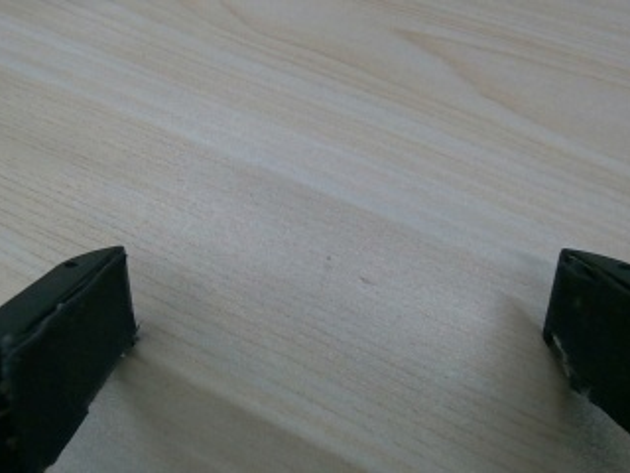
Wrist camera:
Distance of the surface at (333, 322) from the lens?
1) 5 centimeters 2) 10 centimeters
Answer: 2) 10 centimeters
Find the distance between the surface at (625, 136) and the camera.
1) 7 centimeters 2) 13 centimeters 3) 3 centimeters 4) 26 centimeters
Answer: 2) 13 centimeters
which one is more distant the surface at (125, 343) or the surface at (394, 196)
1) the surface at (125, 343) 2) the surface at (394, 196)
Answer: 2) the surface at (394, 196)
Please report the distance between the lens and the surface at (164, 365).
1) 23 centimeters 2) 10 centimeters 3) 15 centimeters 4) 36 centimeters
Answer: 2) 10 centimeters
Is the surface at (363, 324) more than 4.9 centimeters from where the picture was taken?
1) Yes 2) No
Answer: 1) Yes
